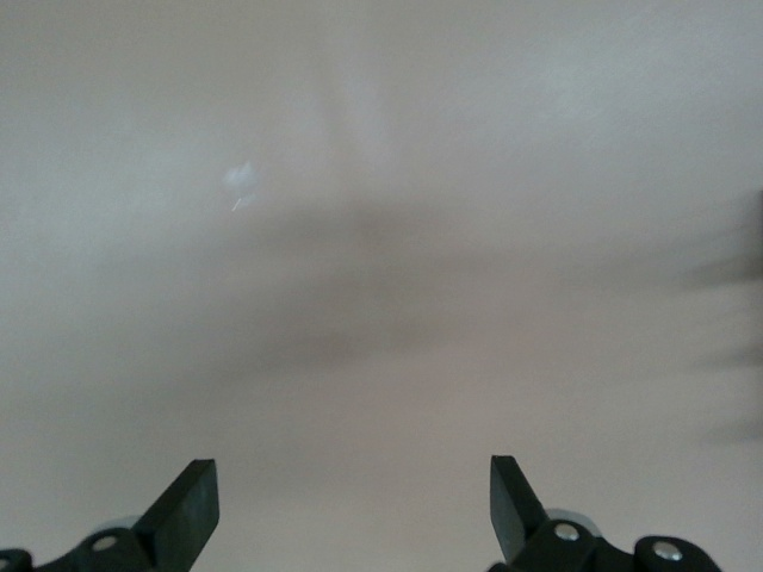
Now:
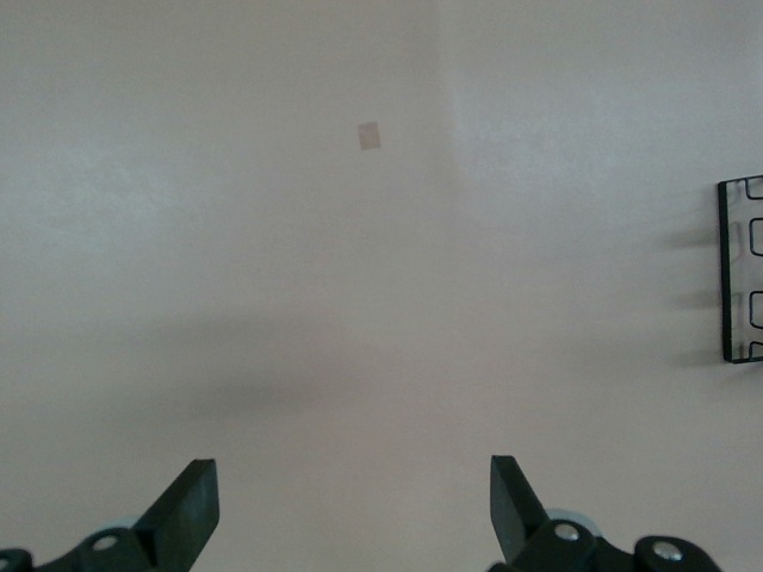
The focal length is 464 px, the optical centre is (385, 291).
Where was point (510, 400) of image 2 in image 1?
[478, 495]
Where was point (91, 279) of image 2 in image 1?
out of view
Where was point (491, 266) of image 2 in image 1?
[430, 338]
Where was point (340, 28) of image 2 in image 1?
[168, 41]
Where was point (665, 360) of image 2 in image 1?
[690, 437]
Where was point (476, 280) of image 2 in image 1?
[412, 357]
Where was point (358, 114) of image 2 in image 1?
[218, 160]
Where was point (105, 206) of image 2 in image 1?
out of view
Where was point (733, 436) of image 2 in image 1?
out of view
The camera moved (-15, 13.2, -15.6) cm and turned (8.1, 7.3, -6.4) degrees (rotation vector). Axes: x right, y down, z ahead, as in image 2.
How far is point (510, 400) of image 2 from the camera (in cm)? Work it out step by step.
In image 1: (478, 495)
Lens distortion: small
Corrected for the turn = (478, 495) rotated by (-8.1, -7.3, 6.4) degrees = (394, 582)
Shift in y = 582 − 400 = 182 px
Pixels from centre = 582 − 291 = 291 px
Depth = (focal length × move down − pixels from centre × move ahead) / shift = (464 × 13.2 − 291 × (-15.6)) / 182 = (6124.8 − (-4539.6)) / 182 = 10664.4 / 182 = 58.6 cm
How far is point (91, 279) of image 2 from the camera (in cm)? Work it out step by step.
In image 1: out of view, so can't triangulate
Estimated depth ≈ 56.7 cm
